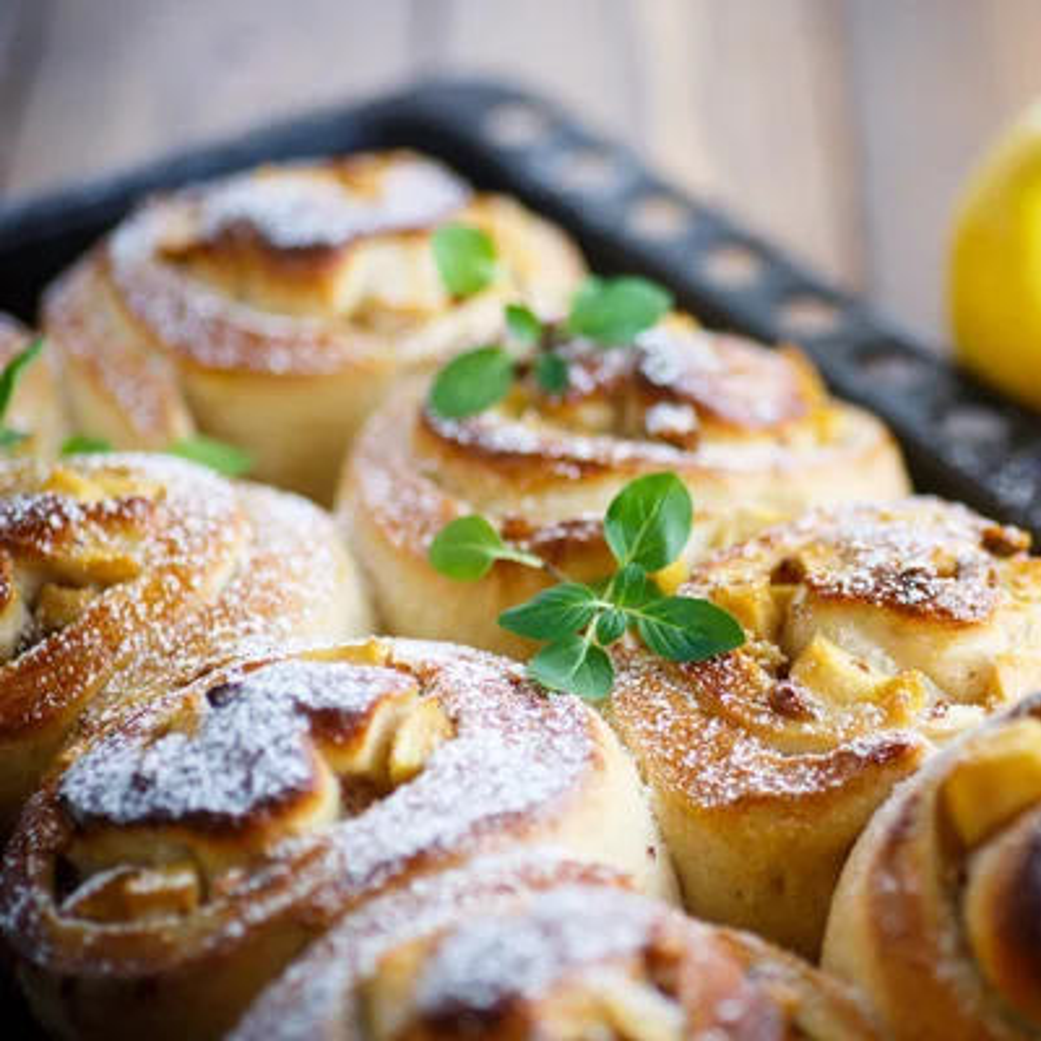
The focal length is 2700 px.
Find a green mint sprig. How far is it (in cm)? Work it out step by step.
Location: (607, 599)
Endpoints: (435, 568), (740, 625)
Apparent size = sqrt((740 - 435)^2 + (625 - 568)^2) = 310 px
Physical size ≈ 4.3 cm
Depth = focal length * physical size / apparent size = 2700 * 4.3 / 310 = 37.5 cm
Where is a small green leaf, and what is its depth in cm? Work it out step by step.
Location: (472, 550)
Endpoints: (430, 547), (540, 560)
Apparent size = sqrt((540 - 430)^2 + (560 - 547)^2) = 111 px
Physical size ≈ 1.6 cm
Depth = focal length * physical size / apparent size = 2700 * 1.6 / 111 = 38.9 cm
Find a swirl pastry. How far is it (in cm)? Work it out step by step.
Location: (589, 459)
Endpoints: (350, 532), (870, 417)
Apparent size = sqrt((870 - 350)^2 + (532 - 417)^2) = 533 px
Physical size ≈ 8.1 cm
Depth = focal length * physical size / apparent size = 2700 * 8.1 / 533 = 41.0 cm
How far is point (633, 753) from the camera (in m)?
0.36
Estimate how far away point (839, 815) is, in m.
0.35
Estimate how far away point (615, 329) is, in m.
0.42
